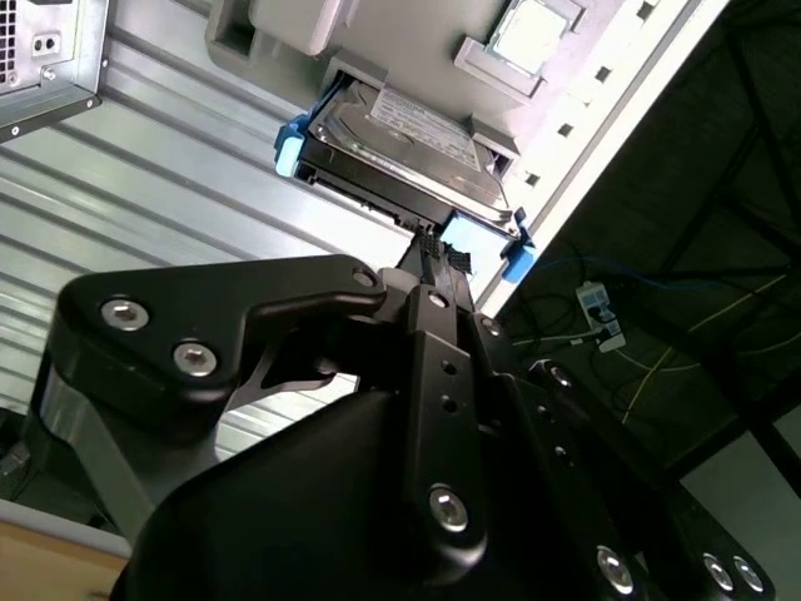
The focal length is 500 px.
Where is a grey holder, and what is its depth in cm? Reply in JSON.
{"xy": [290, 28], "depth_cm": 18.2}
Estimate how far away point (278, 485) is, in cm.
6.4
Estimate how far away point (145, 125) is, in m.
0.35
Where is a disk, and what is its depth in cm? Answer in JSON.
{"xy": [418, 139], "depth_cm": 24.3}
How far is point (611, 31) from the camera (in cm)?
30.4
